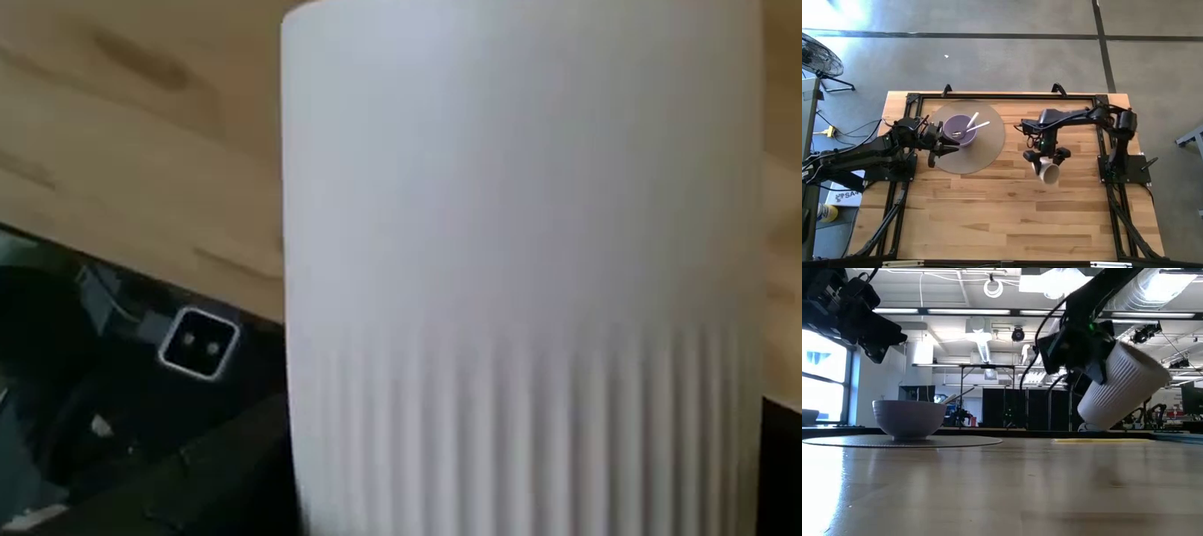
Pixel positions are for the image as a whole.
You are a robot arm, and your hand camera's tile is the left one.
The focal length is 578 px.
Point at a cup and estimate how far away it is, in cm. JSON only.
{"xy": [527, 337], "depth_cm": 6.0}
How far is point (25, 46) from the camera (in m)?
0.181
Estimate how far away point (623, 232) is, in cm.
6.1
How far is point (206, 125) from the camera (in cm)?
19.2
